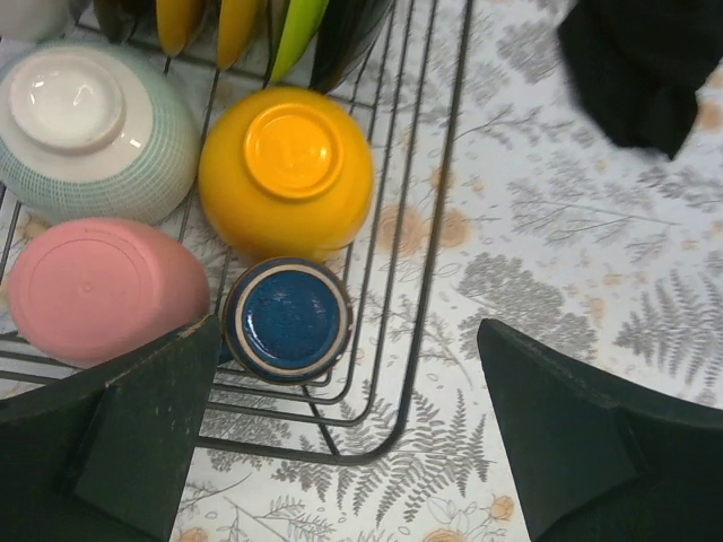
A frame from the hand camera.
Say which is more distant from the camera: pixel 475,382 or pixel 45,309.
Pixel 475,382
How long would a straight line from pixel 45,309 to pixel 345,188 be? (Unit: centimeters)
14.9 centimeters
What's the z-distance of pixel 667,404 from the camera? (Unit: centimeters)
7.7 centimeters
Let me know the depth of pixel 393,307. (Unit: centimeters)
32.0 centimeters
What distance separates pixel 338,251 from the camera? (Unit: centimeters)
28.5 centimeters
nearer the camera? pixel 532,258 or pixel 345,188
Pixel 345,188
